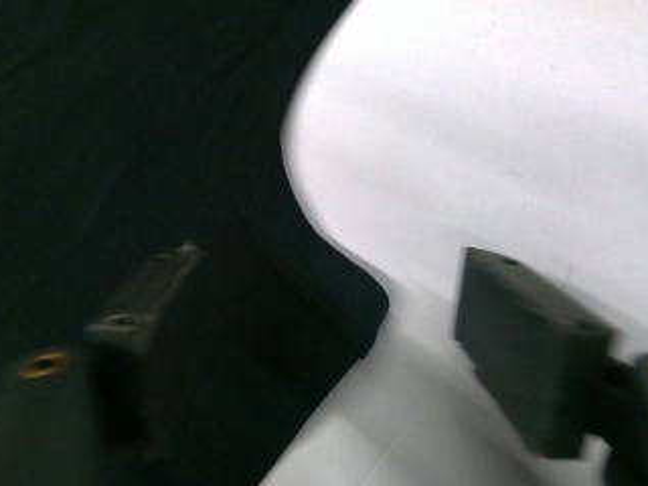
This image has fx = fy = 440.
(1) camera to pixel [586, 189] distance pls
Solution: 12.5 centimeters
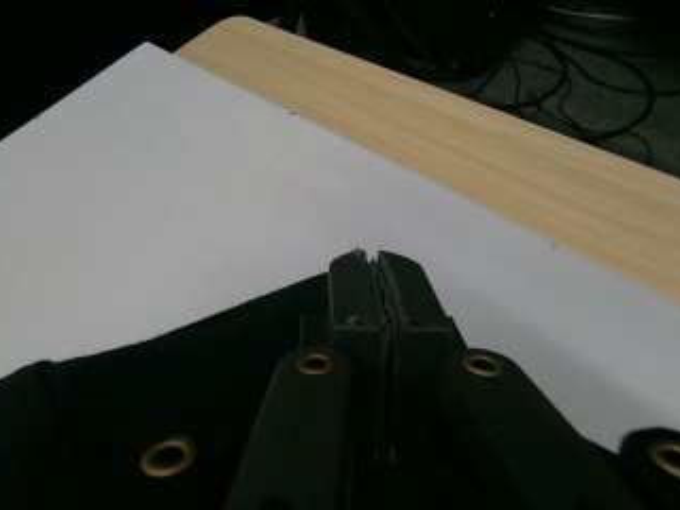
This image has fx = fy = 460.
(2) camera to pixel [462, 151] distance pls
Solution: 32.1 centimeters
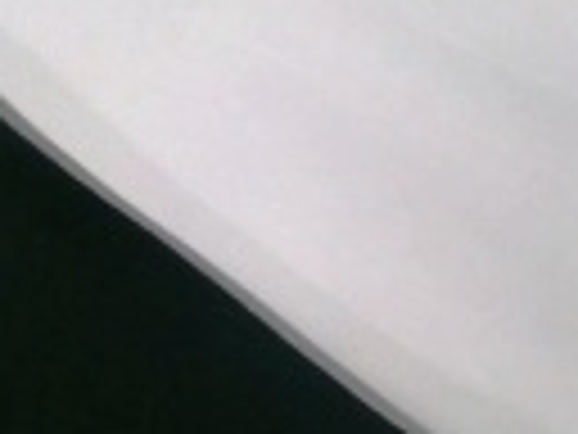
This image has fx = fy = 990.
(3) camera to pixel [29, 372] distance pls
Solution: 19.2 centimeters
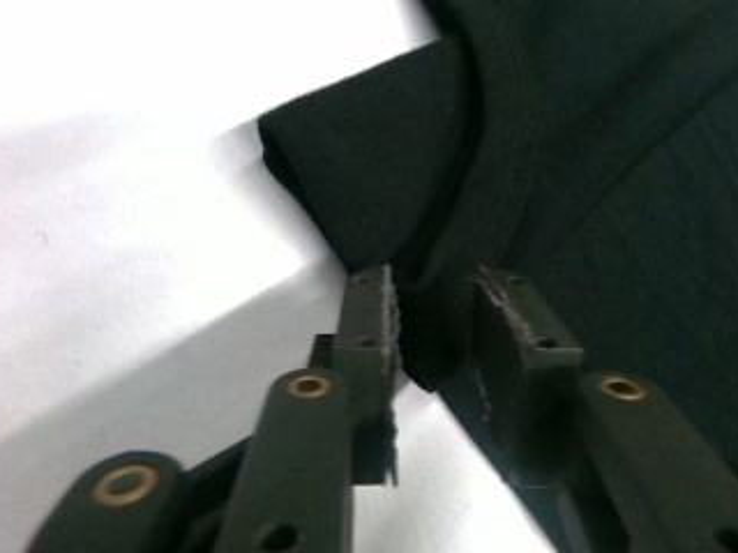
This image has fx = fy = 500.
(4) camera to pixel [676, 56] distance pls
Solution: 20.7 centimeters
